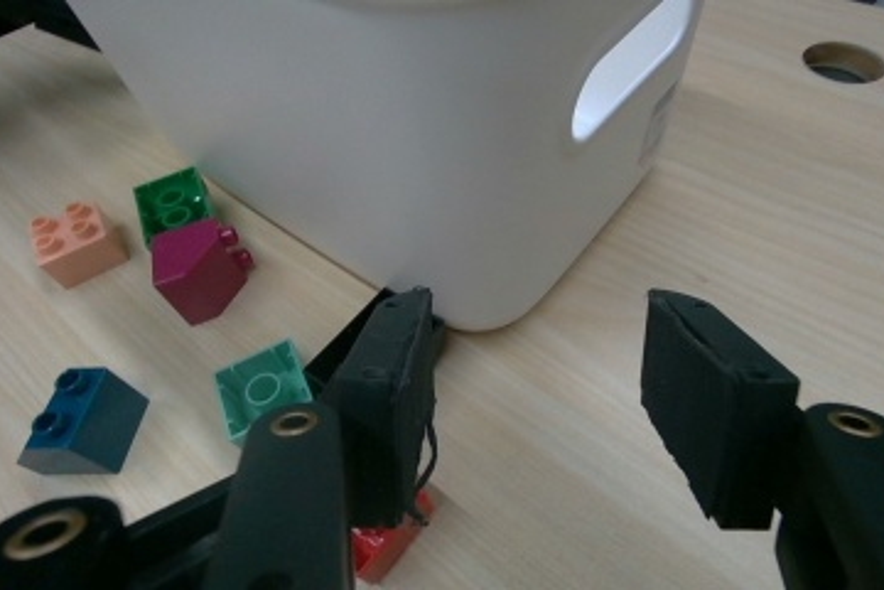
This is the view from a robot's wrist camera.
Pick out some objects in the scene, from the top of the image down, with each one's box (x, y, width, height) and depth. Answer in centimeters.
- white plastic bin: [71, 0, 629, 329]; 13.9 cm
- green toy block: [135, 167, 79, 81]; 26.7 cm
- red toy block: [29, 202, 99, 86]; 25.4 cm
- red toy block: [152, 219, 101, 105]; 23.0 cm
- teal toy block: [214, 339, 98, 106]; 20.3 cm
- dark blue toy block: [17, 369, 130, 105]; 19.3 cm
- red toy block: [351, 489, 84, 96]; 16.7 cm

